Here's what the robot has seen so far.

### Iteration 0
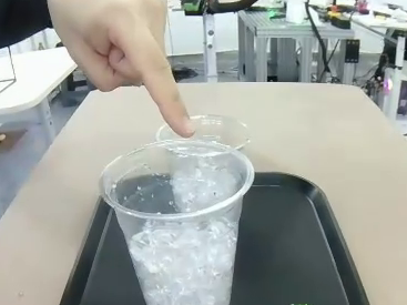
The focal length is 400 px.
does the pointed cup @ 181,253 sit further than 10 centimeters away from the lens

Yep

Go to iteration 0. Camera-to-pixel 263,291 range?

Approx. 34.2 centimeters


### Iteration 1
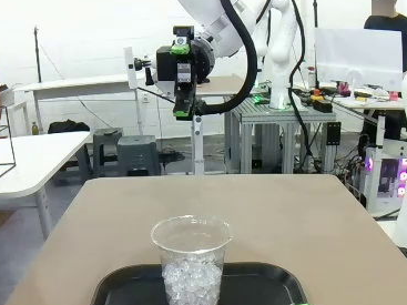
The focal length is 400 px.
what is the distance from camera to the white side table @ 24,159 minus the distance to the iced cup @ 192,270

Approx. 66.5 centimeters

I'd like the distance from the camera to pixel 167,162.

Approx. 363.1 centimeters


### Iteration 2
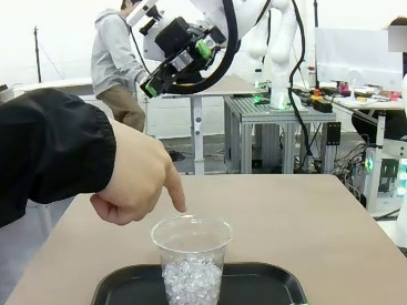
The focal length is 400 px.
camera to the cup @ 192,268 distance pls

Approx. 40.6 centimeters

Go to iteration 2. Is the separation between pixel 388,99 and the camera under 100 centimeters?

Nope

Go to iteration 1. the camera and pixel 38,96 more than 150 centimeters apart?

Yep

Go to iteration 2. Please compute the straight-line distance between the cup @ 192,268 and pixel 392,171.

Approx. 262.2 centimeters

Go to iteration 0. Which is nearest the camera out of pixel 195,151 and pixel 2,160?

Pixel 195,151

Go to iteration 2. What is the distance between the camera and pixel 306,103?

Approx. 256.8 centimeters

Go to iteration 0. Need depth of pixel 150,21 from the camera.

Approx. 28.1 centimeters

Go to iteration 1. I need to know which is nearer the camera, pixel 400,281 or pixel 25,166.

Pixel 400,281

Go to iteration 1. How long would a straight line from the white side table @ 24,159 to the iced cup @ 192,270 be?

Approx. 84.0 centimeters

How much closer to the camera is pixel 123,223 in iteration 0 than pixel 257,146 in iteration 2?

285.0 centimeters

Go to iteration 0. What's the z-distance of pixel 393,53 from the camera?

Approx. 243.0 centimeters

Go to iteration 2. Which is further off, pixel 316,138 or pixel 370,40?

Pixel 316,138

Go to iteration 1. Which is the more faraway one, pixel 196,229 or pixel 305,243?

Pixel 305,243

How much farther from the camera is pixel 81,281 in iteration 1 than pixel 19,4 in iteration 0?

21.4 centimeters

